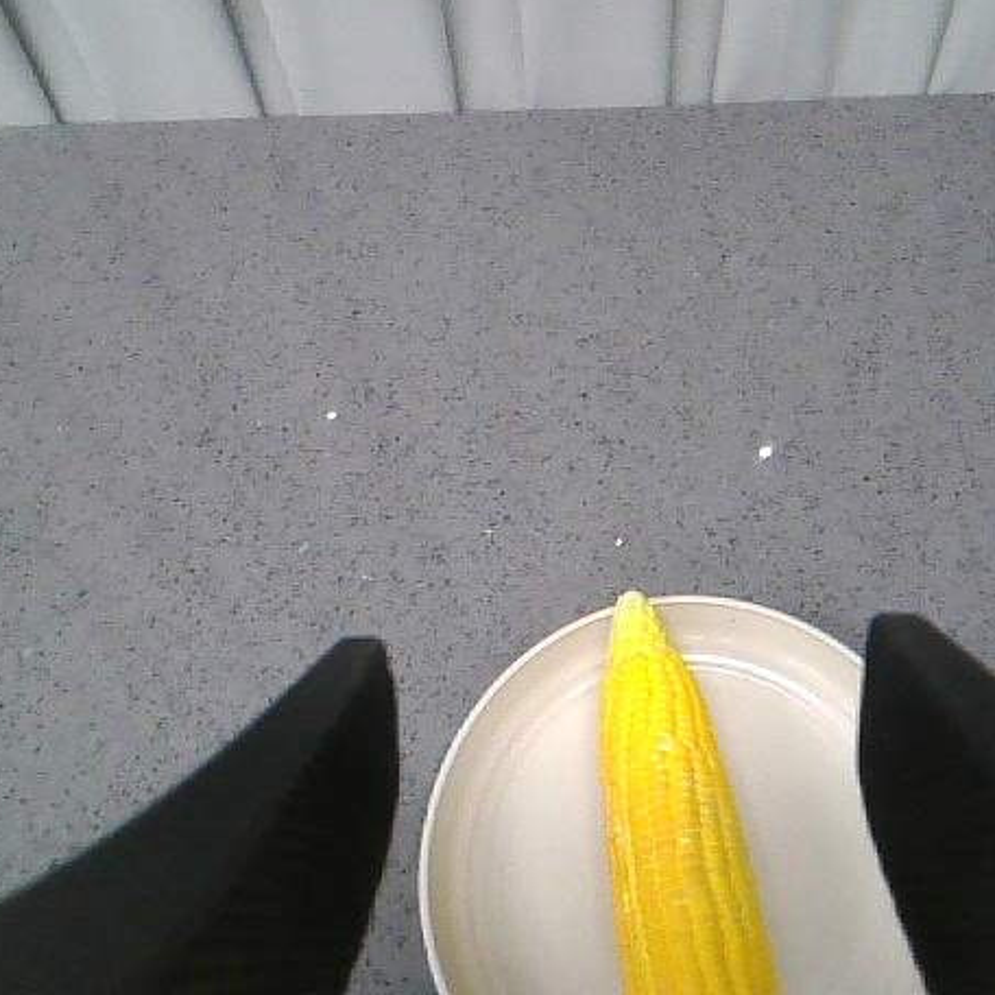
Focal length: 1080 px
Projected onto the approach axis, the distance from the fingertips to the white plate at pixel column 513, row 858 comes to 22 centimetres.
The left/right displacement of the white plate at pixel column 513, row 858 relative to the tool tip is 4 centimetres to the left.
To line the gripper up with the white plate at pixel column 513, row 858 in its own frame, it must move 23 centimetres down.
